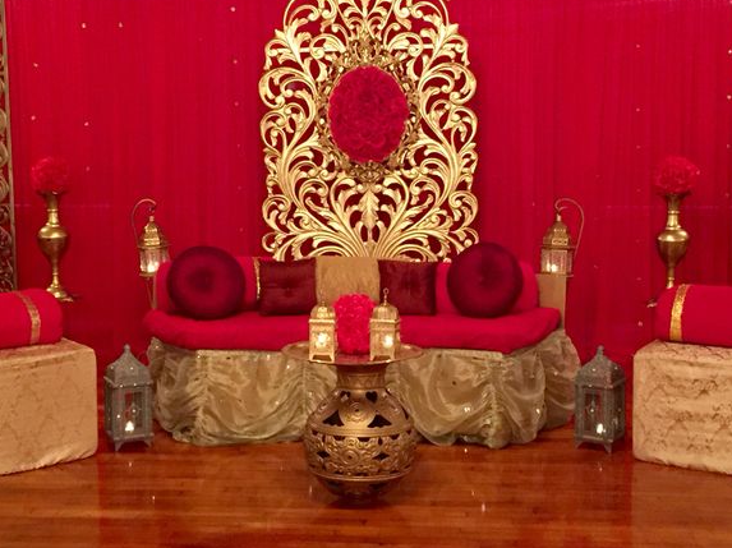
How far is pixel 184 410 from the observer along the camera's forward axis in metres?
4.90

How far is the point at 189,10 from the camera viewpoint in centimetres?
593

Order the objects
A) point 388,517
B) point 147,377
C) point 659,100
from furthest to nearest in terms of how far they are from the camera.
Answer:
1. point 659,100
2. point 147,377
3. point 388,517

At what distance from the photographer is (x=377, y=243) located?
5.85m

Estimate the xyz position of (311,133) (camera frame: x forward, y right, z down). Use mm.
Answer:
(5933, -258, -659)

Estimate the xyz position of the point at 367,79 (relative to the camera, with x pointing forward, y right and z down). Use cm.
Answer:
(568, 1, -87)

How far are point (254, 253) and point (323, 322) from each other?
207 centimetres

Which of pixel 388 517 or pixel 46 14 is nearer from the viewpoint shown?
pixel 388 517

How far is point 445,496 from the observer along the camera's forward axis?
4187mm

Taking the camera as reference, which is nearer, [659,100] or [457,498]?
[457,498]

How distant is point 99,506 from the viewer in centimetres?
408

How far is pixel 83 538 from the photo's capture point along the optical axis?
12.4ft

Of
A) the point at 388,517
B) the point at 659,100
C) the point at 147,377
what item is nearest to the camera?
the point at 388,517

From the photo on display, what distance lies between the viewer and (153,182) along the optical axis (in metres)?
6.04

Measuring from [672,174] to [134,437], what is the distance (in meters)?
2.58

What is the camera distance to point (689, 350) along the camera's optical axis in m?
4.51

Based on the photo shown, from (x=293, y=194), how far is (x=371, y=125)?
0.50 m

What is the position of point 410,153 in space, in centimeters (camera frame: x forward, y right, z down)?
(578, 20, -55)

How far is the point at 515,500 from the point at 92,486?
1.43 metres

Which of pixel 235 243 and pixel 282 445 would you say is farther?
pixel 235 243

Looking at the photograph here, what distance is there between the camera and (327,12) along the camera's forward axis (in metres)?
5.77

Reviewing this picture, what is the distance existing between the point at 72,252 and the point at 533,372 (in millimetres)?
2426

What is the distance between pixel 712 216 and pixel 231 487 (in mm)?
2787
